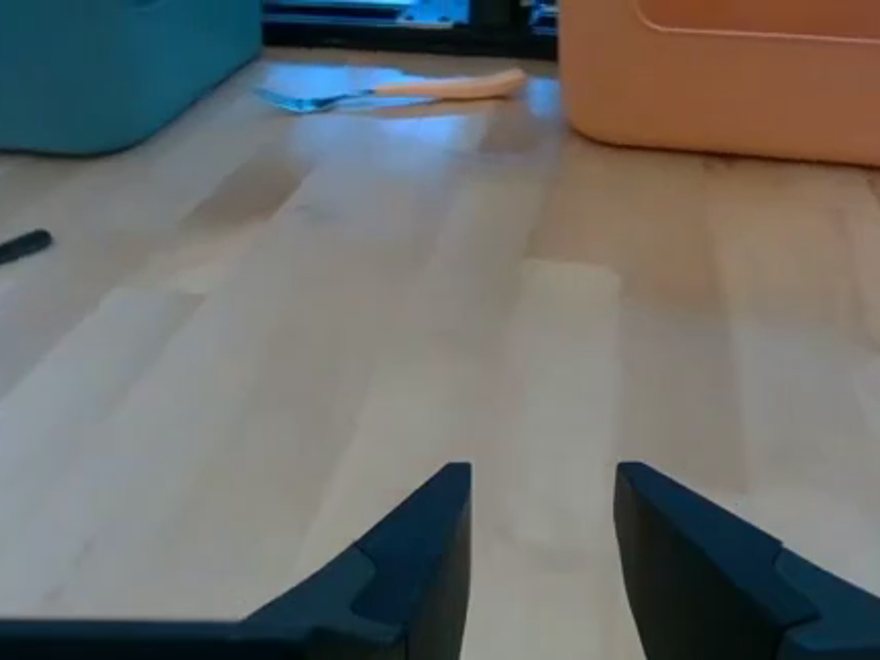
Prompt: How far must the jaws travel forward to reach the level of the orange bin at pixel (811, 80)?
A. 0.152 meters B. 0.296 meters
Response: B

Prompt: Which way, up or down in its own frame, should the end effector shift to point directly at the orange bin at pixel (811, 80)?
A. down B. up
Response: B

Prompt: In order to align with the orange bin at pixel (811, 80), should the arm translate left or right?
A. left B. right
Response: B

